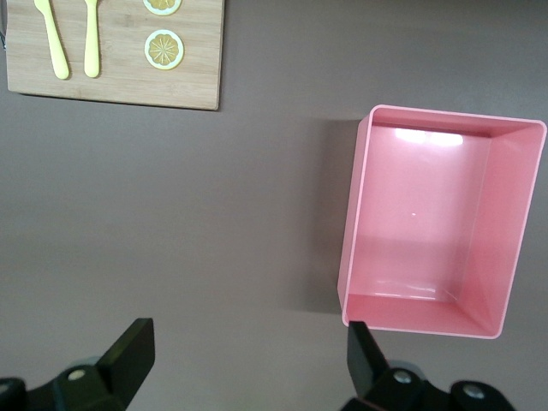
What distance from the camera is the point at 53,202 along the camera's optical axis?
1.837 ft

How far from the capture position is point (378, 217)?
55.8 cm

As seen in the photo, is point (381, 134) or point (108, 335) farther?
point (108, 335)

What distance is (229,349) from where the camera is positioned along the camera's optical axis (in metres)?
0.60

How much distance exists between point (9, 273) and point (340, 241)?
584 mm

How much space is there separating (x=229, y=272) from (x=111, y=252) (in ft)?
0.68

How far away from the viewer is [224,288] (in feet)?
1.91

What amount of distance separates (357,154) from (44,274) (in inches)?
22.68

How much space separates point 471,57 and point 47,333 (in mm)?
867

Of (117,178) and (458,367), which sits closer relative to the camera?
(117,178)

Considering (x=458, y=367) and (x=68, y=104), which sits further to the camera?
(x=458, y=367)

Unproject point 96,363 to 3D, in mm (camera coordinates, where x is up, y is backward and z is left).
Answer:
(-55, -114, 63)

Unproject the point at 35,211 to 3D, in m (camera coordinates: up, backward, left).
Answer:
(-0.007, -0.562, 0.412)

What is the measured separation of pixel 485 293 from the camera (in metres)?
0.52

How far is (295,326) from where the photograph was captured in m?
0.59

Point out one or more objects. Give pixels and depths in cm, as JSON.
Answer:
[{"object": "bin", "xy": [355, 223], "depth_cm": 46.4}]

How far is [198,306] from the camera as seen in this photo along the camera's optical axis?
1.931 ft

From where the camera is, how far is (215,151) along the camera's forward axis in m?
0.55
